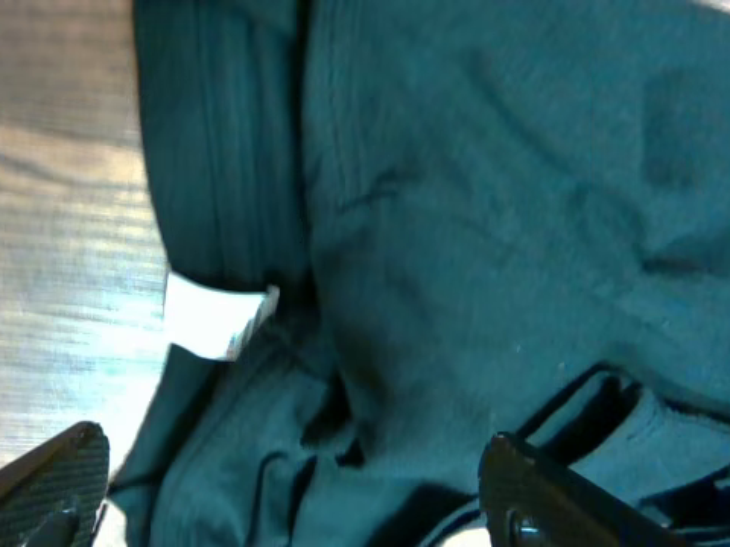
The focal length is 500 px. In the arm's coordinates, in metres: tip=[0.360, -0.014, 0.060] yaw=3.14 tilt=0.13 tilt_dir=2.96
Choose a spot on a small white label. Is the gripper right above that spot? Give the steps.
Small white label: pixel (213, 318)
Going straight down, the gripper lands at: (267, 282)
Offset right in the image: about -0.018 m
Offset up in the image: about -0.012 m
Image right, in the arm's axes = (cos(yaw), sin(yaw)) = (cos(3.14), sin(3.14)) = (-1.000, 0.002)
Image up, in the arm's axes = (-sin(yaw), cos(yaw)) = (-0.002, -1.000)
Move = offset right * image right + offset up * image up = -0.018 * (-1.000, 0.002) + (-0.012) * (-0.002, -1.000) = (0.018, 0.012) m
New position = tip + move = (0.360, -0.014) + (0.018, 0.012) = (0.378, -0.002) m
Distance to move = sqrt(0.018^2 + 0.012^2) = 0.022 m
Lined up (within 0.02 m)? 0.022 >= 0.02, so no
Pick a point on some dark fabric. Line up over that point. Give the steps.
Dark fabric: pixel (484, 169)
Going straight down, the gripper lands at: (267, 282)
Offset right in the image: about 0.062 m
Offset up in the image: about 0.036 m
Image right, in the arm's axes = (cos(yaw), sin(yaw)) = (cos(3.14), sin(3.14)) = (-1.000, 0.002)
Image up, in the arm's axes = (-sin(yaw), cos(yaw)) = (-0.002, -1.000)
Move = offset right * image right + offset up * image up = 0.062 * (-1.000, 0.002) + 0.036 * (-0.002, -1.000) = (-0.062, -0.036) m
New position = tip + move = (0.360, -0.014) + (-0.062, -0.036) = (0.298, -0.050) m
Distance to move = sqrt((-0.062)^2 + (-0.036)^2) = 0.072 m
Lined up before moving (within 0.02 m)? 0.072 >= 0.02, so no
